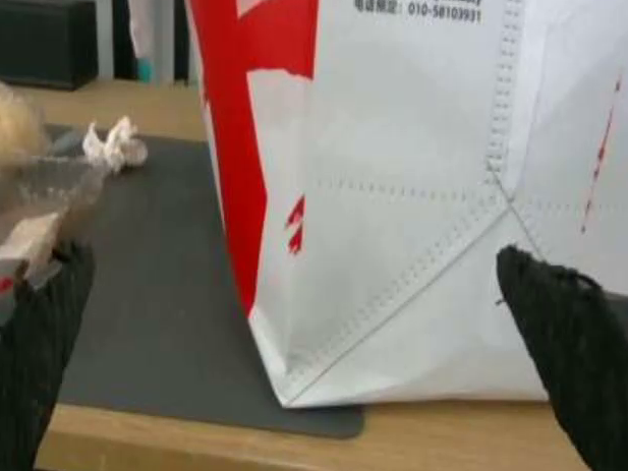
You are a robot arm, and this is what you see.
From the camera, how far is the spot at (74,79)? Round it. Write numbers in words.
Seventy-five centimetres

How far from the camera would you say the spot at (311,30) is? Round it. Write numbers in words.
Twenty-three centimetres

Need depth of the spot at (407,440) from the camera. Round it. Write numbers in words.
Twenty-seven centimetres

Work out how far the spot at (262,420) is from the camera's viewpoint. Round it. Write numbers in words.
Twenty-six centimetres

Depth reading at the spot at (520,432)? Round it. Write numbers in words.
Twenty-nine centimetres

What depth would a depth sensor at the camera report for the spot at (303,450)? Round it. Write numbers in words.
Twenty-five centimetres

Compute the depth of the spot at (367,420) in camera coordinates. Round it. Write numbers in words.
Twenty-seven centimetres

